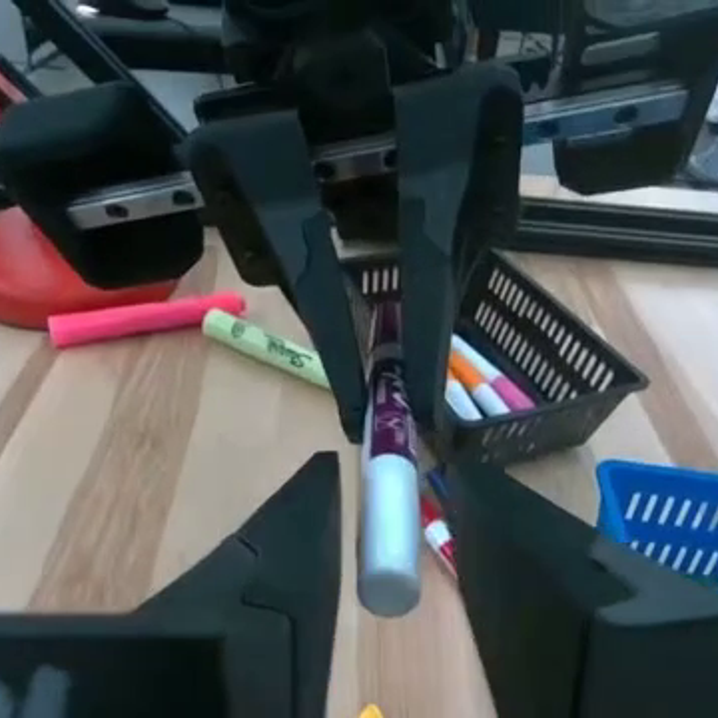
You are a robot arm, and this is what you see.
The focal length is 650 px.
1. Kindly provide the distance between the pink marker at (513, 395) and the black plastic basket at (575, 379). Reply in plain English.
The Euclidean distance from the pink marker at (513, 395) to the black plastic basket at (575, 379) measures 34mm.
